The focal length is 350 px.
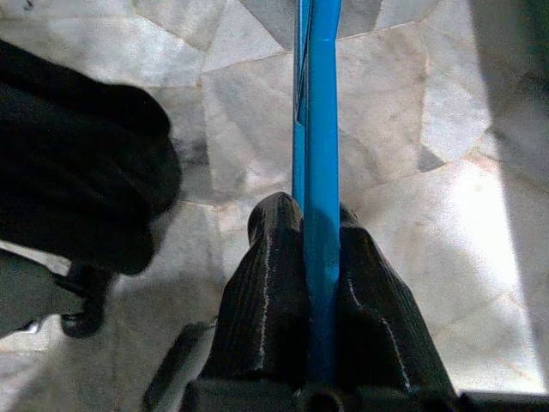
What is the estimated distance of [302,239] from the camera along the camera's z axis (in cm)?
7.0

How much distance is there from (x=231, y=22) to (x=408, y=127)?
1.334 feet

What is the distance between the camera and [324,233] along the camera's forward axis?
6.5 centimetres

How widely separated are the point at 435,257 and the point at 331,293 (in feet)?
2.17

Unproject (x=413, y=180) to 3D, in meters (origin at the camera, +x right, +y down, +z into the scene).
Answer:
(0.267, -0.046, 0.663)

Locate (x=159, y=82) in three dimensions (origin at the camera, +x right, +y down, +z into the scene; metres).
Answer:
(-0.221, -0.232, 0.656)

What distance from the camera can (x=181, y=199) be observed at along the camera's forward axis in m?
0.62

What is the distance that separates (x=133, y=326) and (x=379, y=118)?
585 mm

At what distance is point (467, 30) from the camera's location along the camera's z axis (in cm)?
71.7

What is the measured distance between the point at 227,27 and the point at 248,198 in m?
0.34

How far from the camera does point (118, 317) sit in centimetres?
58.0

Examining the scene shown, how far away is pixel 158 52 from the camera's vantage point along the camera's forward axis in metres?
0.67

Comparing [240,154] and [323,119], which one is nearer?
[323,119]

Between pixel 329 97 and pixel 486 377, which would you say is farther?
pixel 486 377

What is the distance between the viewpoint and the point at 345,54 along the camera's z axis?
682 millimetres

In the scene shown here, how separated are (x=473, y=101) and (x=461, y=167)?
14.1 cm

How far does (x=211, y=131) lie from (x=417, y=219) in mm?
422

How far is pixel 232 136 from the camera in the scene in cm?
64.6

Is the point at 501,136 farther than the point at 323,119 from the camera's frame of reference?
Yes

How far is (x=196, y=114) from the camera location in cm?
64.9

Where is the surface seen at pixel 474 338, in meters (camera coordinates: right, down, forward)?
(0.370, 0.248, 0.638)
